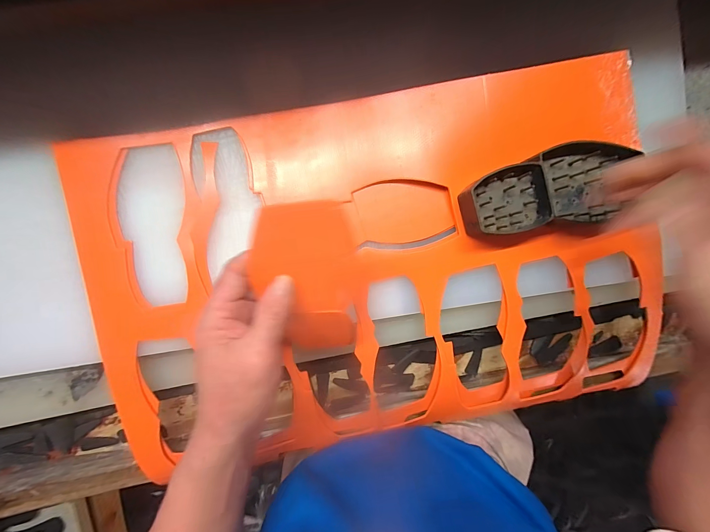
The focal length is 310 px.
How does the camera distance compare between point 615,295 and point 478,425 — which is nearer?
point 615,295

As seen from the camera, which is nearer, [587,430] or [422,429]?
[422,429]

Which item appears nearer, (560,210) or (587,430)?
(560,210)

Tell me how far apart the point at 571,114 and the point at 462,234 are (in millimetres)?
154

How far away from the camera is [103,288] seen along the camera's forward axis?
300 millimetres

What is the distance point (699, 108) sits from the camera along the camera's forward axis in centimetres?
35.2

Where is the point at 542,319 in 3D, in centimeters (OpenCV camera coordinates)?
(23.2, 6.6, 37.7)

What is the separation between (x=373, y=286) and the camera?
1.045ft

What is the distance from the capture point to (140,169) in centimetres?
30.3

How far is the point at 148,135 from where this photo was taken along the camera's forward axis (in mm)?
300

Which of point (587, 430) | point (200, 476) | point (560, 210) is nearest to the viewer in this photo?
point (200, 476)

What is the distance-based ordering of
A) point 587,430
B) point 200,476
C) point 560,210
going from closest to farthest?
point 200,476 → point 560,210 → point 587,430

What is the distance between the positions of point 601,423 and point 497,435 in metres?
1.171

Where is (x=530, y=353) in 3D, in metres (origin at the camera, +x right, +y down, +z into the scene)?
(0.226, 0.113, 0.393)

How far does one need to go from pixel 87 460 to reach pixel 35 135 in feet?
1.831

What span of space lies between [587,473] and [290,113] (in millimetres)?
1650

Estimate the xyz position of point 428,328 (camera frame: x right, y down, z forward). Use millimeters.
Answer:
(78, 66, 323)

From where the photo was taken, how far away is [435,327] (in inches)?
12.71

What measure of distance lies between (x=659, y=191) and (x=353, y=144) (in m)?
0.239

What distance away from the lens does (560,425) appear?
127.1cm

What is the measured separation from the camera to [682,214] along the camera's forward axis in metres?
0.192

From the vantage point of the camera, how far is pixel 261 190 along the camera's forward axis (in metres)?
0.307

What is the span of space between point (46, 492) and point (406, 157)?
0.548 meters
